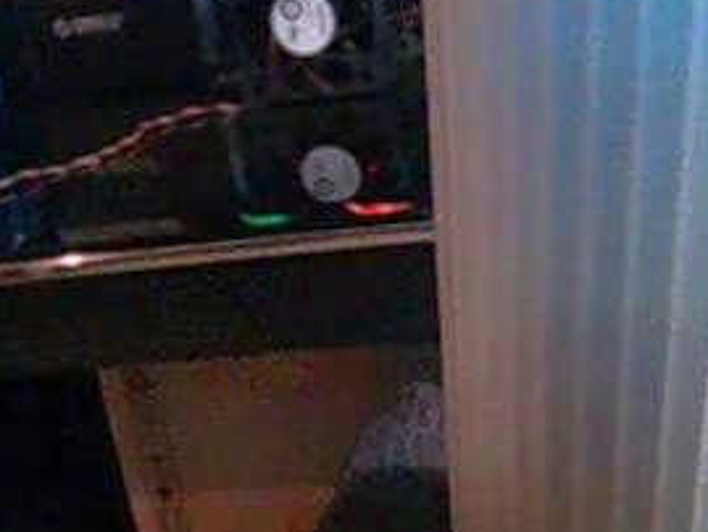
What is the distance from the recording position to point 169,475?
728 mm

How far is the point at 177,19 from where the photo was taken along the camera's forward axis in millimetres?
913

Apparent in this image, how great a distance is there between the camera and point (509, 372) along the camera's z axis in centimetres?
6.1

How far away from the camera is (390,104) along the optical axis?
0.786 metres

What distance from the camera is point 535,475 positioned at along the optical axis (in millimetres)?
62

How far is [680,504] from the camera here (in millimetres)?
60

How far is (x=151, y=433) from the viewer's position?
0.715m

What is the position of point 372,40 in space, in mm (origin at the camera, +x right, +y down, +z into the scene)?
(14, -162, 782)

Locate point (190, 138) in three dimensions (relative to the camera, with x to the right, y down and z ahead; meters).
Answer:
(-0.110, -0.088, 0.758)

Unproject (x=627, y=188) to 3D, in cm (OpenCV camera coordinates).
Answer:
(1.4, -0.4, 5.5)

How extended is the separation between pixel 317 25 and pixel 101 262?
0.933ft

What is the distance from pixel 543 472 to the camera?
62mm

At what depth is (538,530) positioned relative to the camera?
6.3cm
